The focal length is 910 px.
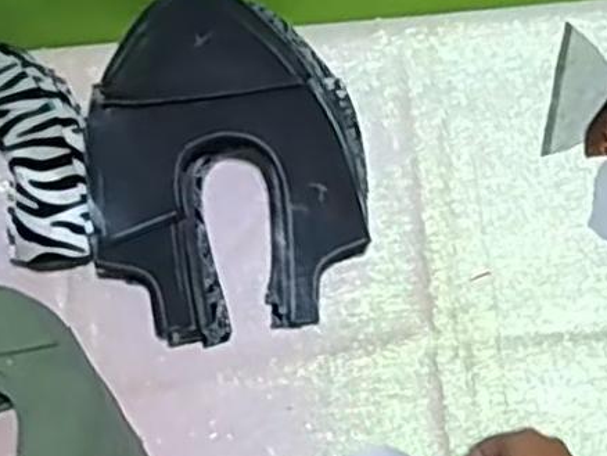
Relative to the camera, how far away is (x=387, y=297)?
679mm

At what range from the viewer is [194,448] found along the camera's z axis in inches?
26.26

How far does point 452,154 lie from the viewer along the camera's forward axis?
0.717m

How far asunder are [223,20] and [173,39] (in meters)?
0.037

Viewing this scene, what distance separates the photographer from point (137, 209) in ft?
2.242

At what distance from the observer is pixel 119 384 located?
694 mm

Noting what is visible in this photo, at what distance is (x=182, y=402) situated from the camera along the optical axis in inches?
26.78

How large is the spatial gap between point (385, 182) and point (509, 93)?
0.126 m

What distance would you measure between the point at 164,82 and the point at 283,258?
147 millimetres

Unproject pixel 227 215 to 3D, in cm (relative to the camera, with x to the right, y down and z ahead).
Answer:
(-5.6, -0.9, 72.1)

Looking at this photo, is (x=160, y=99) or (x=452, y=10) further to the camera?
(x=452, y=10)

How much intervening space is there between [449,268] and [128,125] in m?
0.251

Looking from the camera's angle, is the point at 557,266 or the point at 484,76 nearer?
the point at 557,266

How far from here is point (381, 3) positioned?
0.749 m

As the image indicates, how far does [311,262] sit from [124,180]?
0.143 metres

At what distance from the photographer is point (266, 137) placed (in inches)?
26.40

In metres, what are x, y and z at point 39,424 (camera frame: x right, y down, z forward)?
(-0.172, 0.131, 0.626)

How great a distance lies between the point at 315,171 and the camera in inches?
26.42

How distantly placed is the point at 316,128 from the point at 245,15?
90 mm

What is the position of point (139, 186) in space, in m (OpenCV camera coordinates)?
(-0.114, -0.028, 0.681)
